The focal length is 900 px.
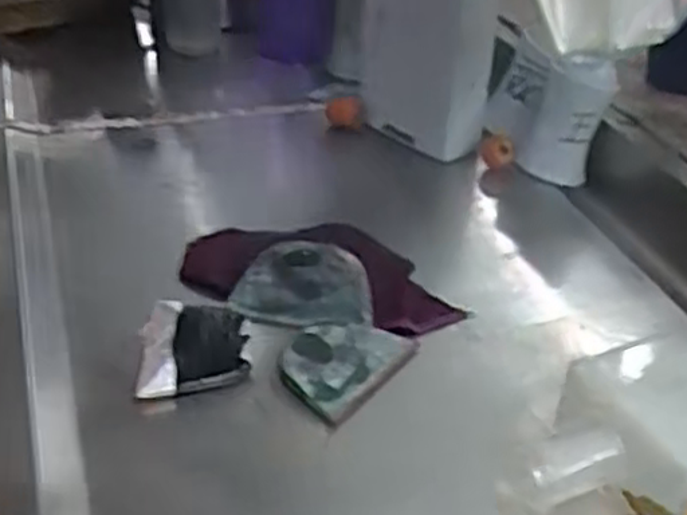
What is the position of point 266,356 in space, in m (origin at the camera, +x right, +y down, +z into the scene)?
(-0.043, 0.056, 0.508)

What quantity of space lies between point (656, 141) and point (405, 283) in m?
0.303

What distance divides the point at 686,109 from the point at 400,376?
1.501ft

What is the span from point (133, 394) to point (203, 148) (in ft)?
1.174

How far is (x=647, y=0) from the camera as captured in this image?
0.568m

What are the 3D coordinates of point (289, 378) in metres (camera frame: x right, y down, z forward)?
(-0.029, 0.066, 0.489)

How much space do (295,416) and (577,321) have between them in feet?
0.647

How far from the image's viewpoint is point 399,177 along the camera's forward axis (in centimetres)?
74.1

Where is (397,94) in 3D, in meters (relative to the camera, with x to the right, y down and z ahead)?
(0.052, -0.154, 0.868)

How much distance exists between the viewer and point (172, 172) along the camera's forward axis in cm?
81.7

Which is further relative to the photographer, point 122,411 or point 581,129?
point 581,129

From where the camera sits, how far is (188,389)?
0.486 meters

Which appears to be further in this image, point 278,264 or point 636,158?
point 636,158

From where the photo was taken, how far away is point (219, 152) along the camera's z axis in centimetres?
79.8

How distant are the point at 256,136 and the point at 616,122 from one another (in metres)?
0.308

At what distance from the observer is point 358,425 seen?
1.546ft

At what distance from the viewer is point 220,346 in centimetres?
50.8

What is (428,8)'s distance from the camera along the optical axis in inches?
30.09

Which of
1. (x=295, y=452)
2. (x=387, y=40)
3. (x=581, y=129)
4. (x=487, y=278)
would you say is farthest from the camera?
(x=387, y=40)

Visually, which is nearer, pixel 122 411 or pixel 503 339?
pixel 122 411

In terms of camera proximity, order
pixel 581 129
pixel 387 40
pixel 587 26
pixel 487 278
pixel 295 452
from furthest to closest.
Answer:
pixel 387 40
pixel 581 129
pixel 487 278
pixel 587 26
pixel 295 452

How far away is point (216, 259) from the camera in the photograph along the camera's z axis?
2.035 ft

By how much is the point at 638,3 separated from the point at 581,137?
170 mm
